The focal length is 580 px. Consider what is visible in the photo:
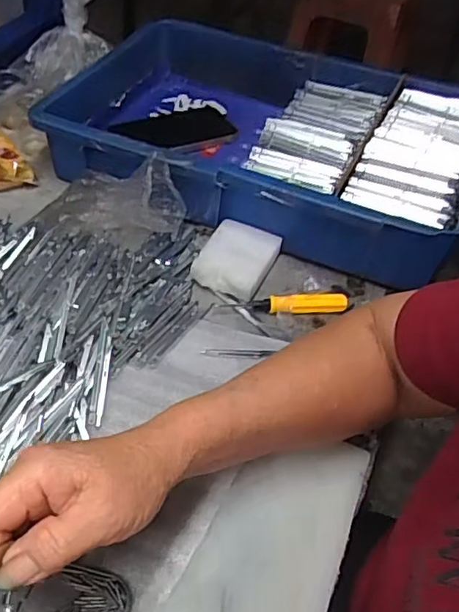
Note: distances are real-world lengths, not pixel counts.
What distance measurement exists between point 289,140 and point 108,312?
270mm

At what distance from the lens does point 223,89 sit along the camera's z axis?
0.763m

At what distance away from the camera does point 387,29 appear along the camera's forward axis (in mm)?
1515

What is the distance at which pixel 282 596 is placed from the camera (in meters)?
0.336

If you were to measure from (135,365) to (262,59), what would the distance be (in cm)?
44.0

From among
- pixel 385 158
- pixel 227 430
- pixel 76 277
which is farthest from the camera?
pixel 385 158

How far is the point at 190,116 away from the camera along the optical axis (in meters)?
0.718

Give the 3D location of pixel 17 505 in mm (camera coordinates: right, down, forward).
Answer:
(-93, 88, 239)

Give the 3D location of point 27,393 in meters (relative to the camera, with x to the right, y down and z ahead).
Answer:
(-0.146, 0.063, 0.400)

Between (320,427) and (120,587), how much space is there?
0.510ft

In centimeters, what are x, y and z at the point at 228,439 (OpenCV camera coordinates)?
(-0.1, 7.4, 31.4)

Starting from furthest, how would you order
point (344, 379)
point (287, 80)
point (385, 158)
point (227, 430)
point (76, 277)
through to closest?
point (287, 80), point (385, 158), point (76, 277), point (344, 379), point (227, 430)

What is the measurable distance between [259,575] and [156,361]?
0.186m

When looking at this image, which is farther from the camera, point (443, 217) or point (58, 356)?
point (443, 217)

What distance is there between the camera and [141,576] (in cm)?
33.1

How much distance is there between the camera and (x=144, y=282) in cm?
50.0

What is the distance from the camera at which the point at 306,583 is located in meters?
0.344

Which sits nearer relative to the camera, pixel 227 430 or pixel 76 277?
pixel 227 430

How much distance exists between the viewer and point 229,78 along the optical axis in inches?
29.95

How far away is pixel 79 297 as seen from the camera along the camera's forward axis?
47.2 centimetres

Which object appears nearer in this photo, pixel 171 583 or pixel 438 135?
pixel 171 583

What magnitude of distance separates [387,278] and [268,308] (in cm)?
11.2

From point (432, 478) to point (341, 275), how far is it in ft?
0.863
